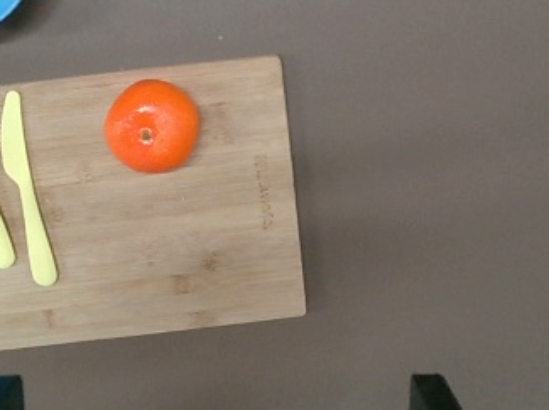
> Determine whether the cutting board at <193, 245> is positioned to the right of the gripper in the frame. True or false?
False.
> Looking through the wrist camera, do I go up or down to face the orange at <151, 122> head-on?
Up.
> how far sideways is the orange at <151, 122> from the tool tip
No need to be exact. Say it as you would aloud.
Left: seven centimetres.
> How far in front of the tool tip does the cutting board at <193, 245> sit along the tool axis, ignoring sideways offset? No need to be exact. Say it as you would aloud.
Forty-one centimetres.
